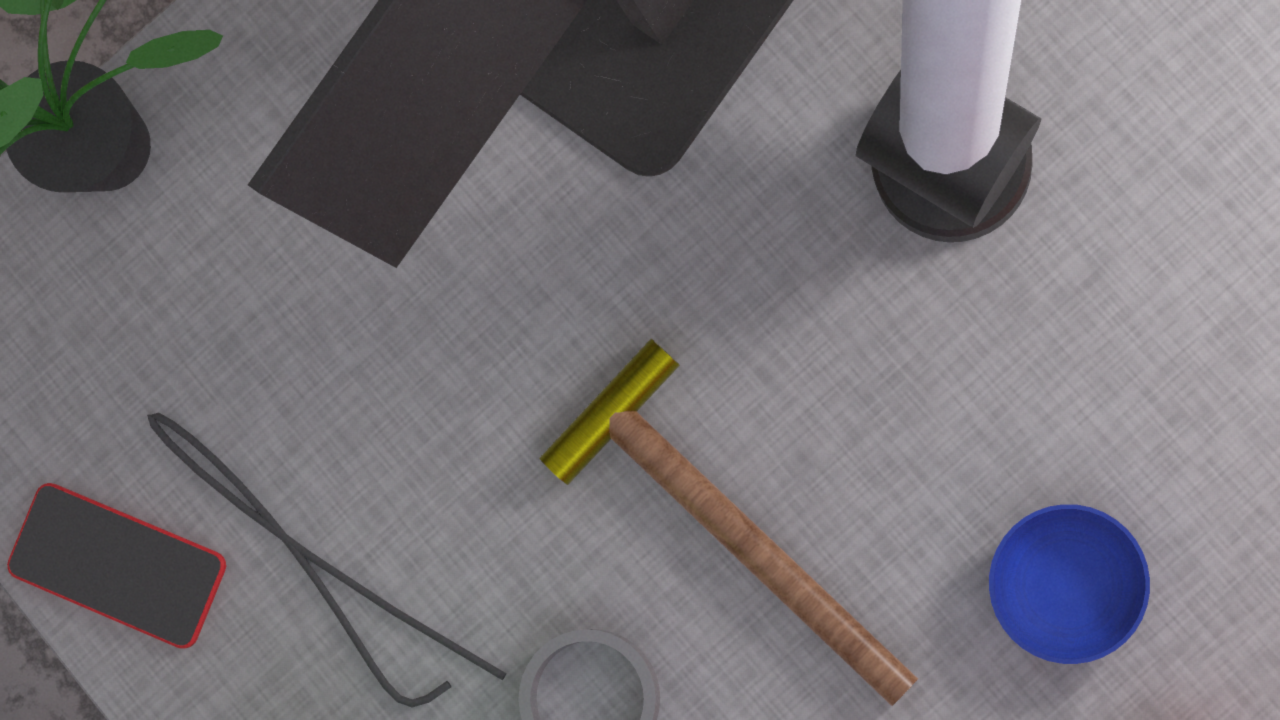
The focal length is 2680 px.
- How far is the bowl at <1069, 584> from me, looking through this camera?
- approximately 5.7 ft
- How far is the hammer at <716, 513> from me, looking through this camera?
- approximately 5.8 ft
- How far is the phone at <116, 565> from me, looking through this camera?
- approximately 6.0 ft
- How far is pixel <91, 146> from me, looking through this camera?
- approximately 5.9 ft
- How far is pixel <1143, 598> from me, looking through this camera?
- approximately 5.6 ft
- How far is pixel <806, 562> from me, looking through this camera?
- approximately 5.8 ft
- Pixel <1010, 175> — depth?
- approximately 5.6 ft
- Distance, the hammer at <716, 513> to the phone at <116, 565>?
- approximately 1.4 ft
